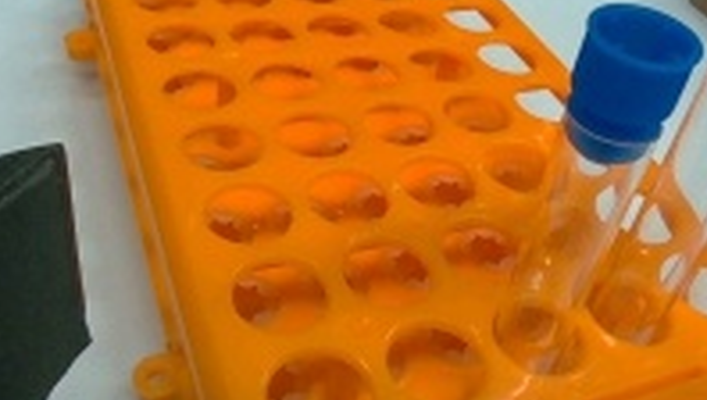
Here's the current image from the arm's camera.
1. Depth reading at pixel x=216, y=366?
~0.139 meters.
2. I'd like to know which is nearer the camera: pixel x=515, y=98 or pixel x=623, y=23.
Pixel x=623, y=23.
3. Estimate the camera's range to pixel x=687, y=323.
~0.158 meters.
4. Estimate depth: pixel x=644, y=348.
~0.153 meters.
